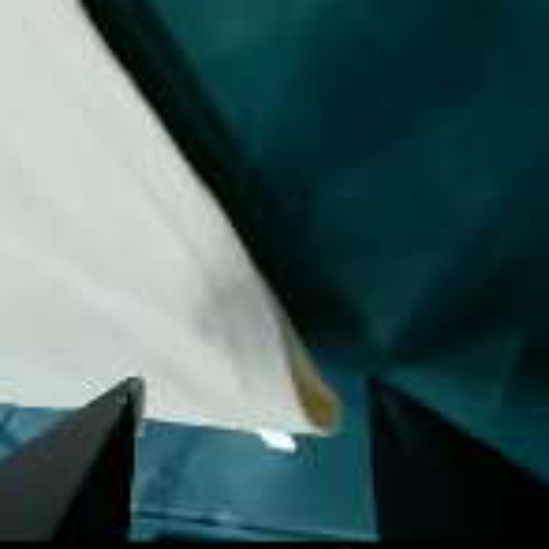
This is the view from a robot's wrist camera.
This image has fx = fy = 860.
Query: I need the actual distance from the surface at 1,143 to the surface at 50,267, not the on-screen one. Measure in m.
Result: 0.038 metres
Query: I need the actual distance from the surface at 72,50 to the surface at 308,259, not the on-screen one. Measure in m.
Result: 0.062 metres
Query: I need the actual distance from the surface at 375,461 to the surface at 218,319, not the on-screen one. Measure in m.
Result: 0.055 metres
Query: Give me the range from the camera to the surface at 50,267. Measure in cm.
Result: 20.9 centimetres
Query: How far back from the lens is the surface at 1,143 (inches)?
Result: 7.2 inches
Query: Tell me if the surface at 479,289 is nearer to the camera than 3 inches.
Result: no
